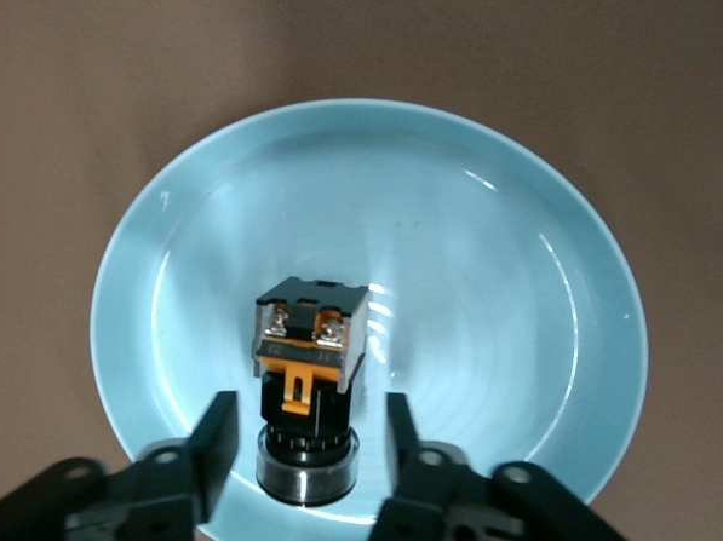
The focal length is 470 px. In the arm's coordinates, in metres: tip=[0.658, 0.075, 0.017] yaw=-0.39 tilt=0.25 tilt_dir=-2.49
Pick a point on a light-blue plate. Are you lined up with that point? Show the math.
Light-blue plate: at (509, 334)
Going straight down, the gripper lands at: (309, 433)
Offset right in the image ~ 0.068 m
Offset up in the image ~ 0.034 m
Image right, in the arm's axes = (cos(yaw), sin(yaw)) = (cos(-0.39), sin(-0.39)) = (0.925, -0.380)
Image up, in the arm's axes = (-sin(yaw), cos(yaw)) = (0.380, 0.925)
Move = offset right * image right + offset up * image up = 0.068 * (0.925, -0.380) + 0.034 * (0.380, 0.925) = (0.076, 0.006) m
New position = tip + move = (0.658, 0.075) + (0.076, 0.006) = (0.734, 0.081) m
Distance to move = sqrt(0.076**2 + 0.006**2) = 0.076 m
Lined up (within 0.02 m)? 0.076 >= 0.02, so no
